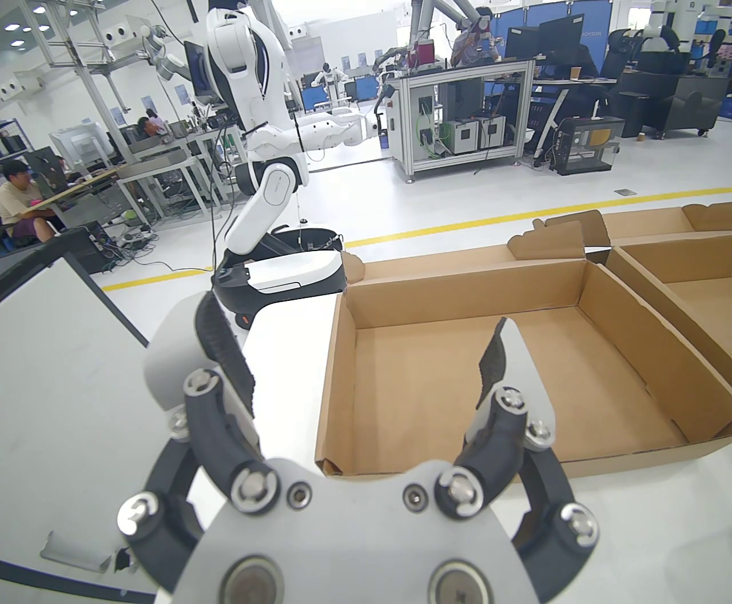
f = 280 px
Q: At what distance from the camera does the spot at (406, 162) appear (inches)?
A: 111.6 in
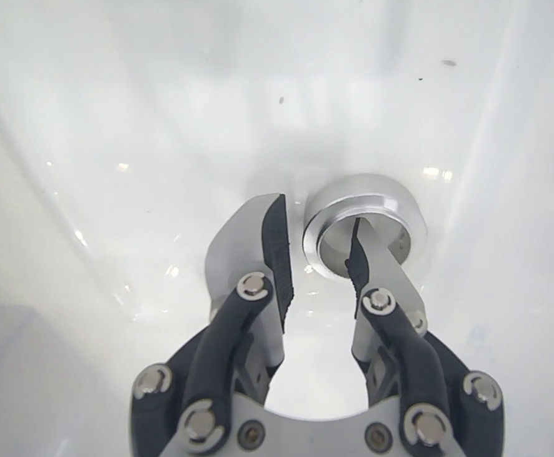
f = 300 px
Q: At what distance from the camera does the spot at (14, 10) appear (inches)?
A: 3.7 in
